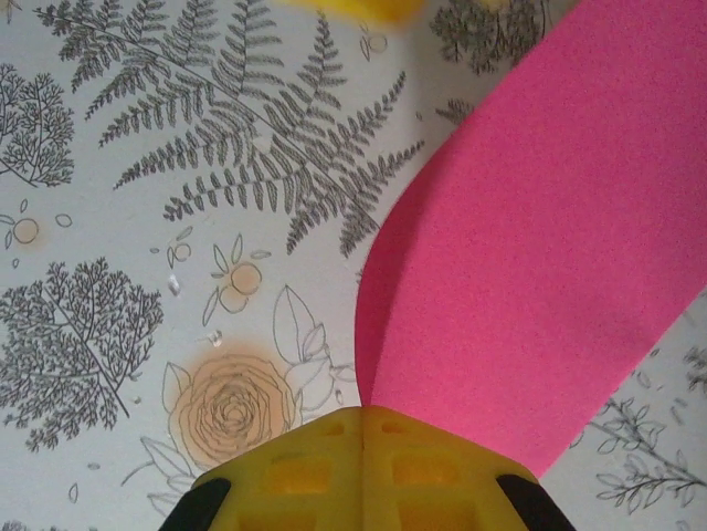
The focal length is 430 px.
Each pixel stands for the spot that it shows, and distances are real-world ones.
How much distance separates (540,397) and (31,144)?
0.652 feet

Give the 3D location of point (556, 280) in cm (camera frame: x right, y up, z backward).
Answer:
(6.3, -0.5, -13.6)

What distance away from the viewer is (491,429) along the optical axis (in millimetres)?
133

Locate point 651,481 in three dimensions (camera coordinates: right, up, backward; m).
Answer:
(0.091, -0.067, -0.132)

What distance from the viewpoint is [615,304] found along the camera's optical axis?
0.136 meters

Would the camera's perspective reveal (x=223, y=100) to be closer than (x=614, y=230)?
No

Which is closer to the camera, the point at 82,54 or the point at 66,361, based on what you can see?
the point at 66,361

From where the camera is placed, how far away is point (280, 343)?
14.2cm

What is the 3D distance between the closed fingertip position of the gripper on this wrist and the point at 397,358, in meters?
0.046

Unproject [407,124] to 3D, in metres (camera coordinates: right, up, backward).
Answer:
(0.018, 0.051, -0.155)

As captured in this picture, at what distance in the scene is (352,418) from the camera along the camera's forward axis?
83 mm

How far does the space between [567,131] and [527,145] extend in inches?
0.54

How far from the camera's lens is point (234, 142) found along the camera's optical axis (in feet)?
0.511

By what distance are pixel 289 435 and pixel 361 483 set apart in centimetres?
2.0

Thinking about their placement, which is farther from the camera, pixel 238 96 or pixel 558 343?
pixel 238 96

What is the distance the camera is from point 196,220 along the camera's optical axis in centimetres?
15.1

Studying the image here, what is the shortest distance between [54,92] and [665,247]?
224 mm

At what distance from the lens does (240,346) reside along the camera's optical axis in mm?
142

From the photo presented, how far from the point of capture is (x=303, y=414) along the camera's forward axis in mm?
138

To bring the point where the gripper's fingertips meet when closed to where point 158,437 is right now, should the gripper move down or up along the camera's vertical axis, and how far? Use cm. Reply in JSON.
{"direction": "down", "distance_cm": 2.0}

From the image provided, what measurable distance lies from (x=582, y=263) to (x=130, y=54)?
17.9 cm

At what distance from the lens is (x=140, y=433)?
0.453ft

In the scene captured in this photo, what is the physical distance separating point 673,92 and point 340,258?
0.404 ft

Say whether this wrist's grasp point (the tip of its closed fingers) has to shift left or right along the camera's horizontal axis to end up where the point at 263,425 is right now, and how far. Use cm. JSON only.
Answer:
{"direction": "left", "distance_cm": 3.1}

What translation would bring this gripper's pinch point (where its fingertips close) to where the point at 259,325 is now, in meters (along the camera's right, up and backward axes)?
(-0.034, 0.015, -0.050)
